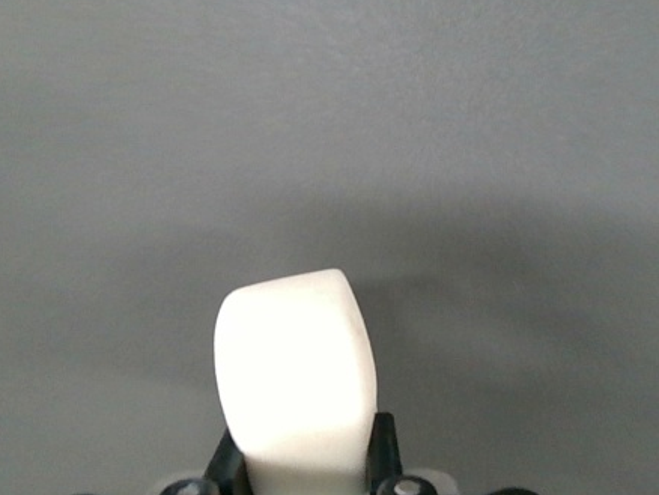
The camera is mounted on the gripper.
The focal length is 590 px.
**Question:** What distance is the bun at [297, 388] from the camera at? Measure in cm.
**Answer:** Its depth is about 13 cm.

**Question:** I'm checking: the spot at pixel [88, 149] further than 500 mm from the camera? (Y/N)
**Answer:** N.

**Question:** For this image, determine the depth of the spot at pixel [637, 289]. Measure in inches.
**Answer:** About 8 in from the camera.

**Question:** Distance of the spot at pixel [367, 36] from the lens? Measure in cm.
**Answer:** The spot at pixel [367, 36] sits about 20 cm away.

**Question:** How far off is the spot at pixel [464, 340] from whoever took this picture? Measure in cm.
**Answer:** 22 cm, roughly.

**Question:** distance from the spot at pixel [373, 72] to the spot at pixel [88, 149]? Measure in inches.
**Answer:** My estimate is 4 in.

